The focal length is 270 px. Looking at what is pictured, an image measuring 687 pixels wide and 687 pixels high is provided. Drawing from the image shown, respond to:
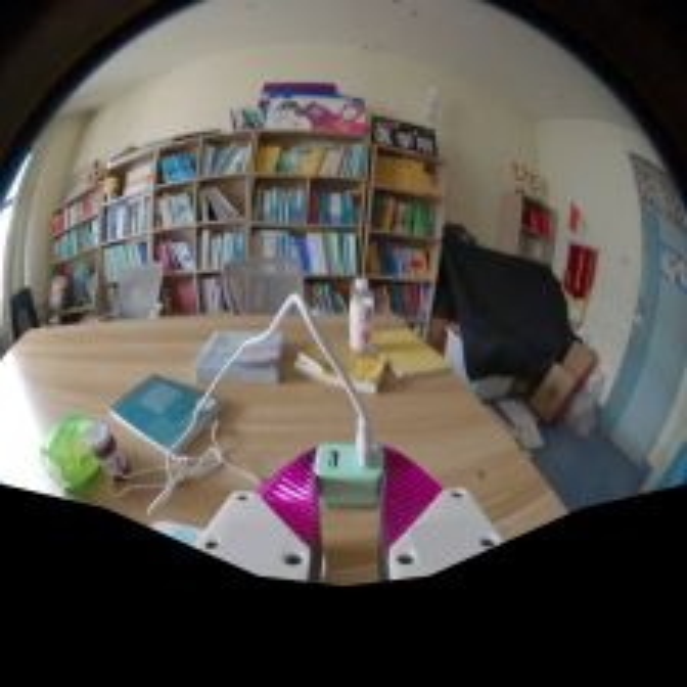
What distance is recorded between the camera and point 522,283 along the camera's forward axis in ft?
6.094

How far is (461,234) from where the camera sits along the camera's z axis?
2.039 meters

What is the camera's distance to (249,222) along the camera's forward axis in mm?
1616

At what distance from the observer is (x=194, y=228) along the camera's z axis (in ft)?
5.069

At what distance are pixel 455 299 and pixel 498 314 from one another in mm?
350

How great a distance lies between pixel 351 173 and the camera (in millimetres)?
1662

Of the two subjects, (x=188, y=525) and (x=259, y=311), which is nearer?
(x=188, y=525)

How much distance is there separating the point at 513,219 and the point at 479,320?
49.03 inches

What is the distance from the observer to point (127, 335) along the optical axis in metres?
0.753

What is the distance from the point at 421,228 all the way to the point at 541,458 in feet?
6.130

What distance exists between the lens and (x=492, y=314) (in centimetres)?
172.5

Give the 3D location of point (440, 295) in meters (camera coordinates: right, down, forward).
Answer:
(0.783, -0.385, 2.074)

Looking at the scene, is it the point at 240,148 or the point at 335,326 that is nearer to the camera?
the point at 335,326

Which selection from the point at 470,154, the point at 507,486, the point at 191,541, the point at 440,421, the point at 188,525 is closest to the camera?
the point at 191,541

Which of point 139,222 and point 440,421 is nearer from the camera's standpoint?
point 440,421

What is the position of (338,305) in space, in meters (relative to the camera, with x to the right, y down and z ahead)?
(-0.039, -0.281, 1.978)

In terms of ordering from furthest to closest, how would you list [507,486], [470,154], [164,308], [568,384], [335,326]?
[470,154], [164,308], [568,384], [335,326], [507,486]

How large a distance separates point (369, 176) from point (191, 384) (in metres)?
1.818

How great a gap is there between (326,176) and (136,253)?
1567 mm

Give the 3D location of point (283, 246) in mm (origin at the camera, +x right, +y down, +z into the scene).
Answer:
(-427, -680, 1782)

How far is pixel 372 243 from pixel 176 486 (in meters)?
1.920

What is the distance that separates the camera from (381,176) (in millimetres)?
1711

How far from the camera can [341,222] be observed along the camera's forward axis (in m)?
1.787
